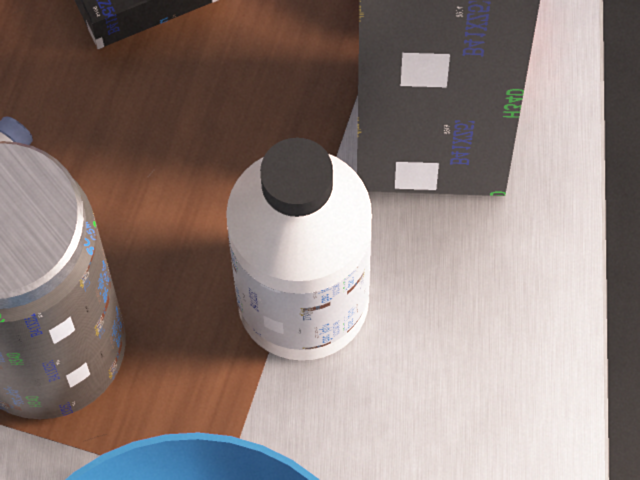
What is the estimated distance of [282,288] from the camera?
2.904ft

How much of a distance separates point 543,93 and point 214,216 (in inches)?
6.87

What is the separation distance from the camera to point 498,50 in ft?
2.83

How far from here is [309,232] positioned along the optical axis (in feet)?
2.83

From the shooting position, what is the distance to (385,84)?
35.25 inches

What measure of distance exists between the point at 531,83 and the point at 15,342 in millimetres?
309

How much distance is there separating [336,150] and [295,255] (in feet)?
0.50

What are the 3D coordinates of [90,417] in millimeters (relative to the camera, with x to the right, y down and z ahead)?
(-106, 82, 958)

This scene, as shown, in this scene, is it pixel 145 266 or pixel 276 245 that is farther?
pixel 145 266

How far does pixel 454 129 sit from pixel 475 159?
0.03 meters

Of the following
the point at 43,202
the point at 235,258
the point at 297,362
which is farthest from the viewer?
the point at 297,362

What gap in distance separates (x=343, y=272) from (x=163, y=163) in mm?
160

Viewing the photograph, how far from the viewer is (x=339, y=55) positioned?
1030mm

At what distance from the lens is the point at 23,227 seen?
2.719 feet

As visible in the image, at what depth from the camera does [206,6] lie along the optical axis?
1.04 meters

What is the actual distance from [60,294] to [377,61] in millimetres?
167

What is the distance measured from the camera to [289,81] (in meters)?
1.02

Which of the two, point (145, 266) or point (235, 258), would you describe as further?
point (145, 266)

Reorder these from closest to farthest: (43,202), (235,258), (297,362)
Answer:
1. (43,202)
2. (235,258)
3. (297,362)

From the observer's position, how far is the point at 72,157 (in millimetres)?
1010

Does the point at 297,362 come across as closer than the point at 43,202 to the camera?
No

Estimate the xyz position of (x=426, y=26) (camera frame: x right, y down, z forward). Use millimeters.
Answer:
(44, -87, 846)

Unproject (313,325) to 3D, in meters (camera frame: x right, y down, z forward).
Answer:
(-0.003, 0.038, 0.926)
